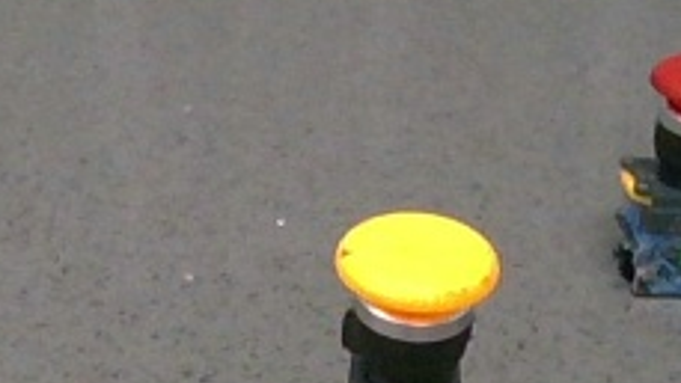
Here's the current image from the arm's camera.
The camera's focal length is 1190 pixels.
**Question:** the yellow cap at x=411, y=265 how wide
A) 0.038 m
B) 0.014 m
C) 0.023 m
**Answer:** A

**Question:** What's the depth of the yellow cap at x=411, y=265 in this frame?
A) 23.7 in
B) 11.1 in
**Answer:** B

